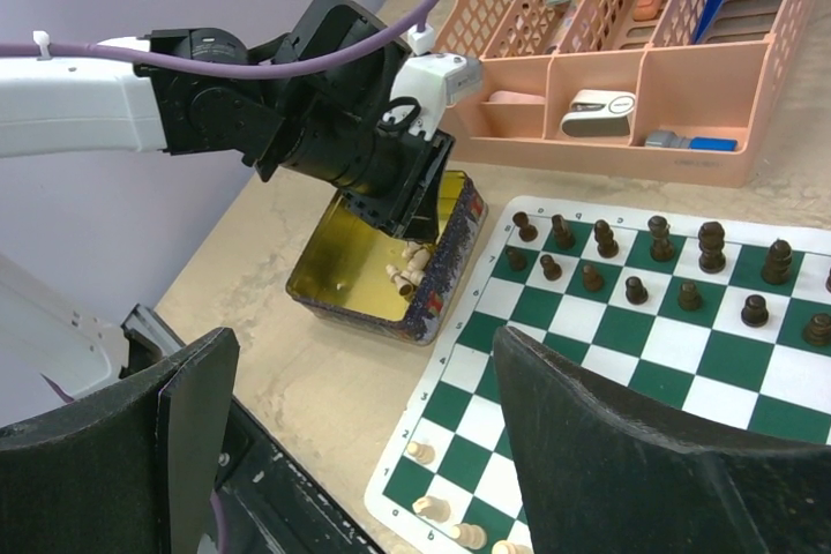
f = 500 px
Operator: what's the forward distance to the board located at (742, 375) from the fingertips along the tool axis
A rough figure will do. Use a full sentence.
Robot: The remaining forward travel before the fingers are even with the board located at (742, 375) is 80 millimeters.
Operator: Along the approach vector, what's the offset from the TCP to the gold tin located at (337, 283)? A rough figure will do. Use a full sentence.
Robot: Ignoring sideways offset, the gold tin located at (337, 283) is ahead of the fingertips along the approach axis by 287 millimeters.
Operator: The board located at (742, 375) is to the right of the end effector, true?
Robot: Yes
Operator: Which way, and how far, should the hand shift sideways to be centered on the gold tin located at (337, 283)? A rough figure will do. Use a full sentence.
Robot: The left/right displacement of the gold tin located at (337, 283) relative to the tool tip is 36 millimeters left.
